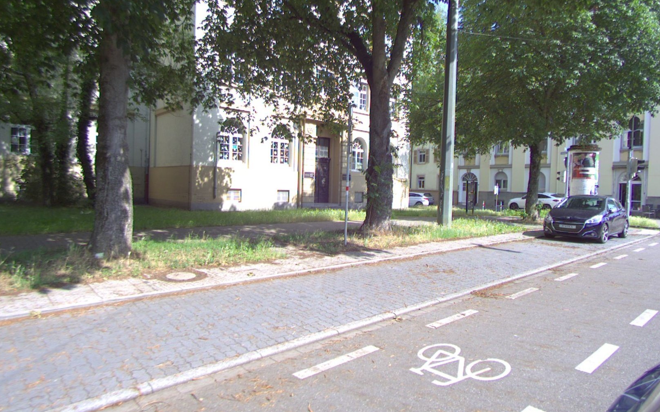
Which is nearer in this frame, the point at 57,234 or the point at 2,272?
the point at 2,272

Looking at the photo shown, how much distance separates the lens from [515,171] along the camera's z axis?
135ft

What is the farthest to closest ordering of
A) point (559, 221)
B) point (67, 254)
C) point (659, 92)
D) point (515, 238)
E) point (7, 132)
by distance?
point (7, 132), point (659, 92), point (559, 221), point (515, 238), point (67, 254)

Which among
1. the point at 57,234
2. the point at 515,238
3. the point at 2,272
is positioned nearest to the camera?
the point at 2,272

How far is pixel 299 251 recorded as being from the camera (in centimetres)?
867

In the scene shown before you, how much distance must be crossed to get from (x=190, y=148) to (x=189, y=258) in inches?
562

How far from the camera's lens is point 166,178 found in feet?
73.3

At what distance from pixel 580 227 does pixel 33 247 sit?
14432 millimetres

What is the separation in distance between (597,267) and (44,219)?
1528 centimetres

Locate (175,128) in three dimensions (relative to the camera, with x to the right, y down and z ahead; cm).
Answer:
(-849, -410, 2182)

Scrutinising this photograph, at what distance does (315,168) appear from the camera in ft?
83.7

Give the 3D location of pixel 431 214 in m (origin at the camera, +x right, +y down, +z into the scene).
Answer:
(5.56, 0.45, 22.69)

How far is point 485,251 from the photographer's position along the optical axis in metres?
10.2

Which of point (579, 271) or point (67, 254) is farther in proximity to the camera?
point (579, 271)

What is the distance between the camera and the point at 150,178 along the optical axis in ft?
79.5

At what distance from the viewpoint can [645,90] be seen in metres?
15.8

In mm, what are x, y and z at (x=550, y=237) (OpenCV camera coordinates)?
(7344, 994, 14044)

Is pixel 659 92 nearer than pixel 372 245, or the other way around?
pixel 372 245

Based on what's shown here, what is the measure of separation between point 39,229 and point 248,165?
1325 centimetres

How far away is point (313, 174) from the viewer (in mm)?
24929

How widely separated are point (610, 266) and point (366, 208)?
5.54 m

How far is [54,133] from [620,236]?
68.4 ft

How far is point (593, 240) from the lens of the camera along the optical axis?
1338cm
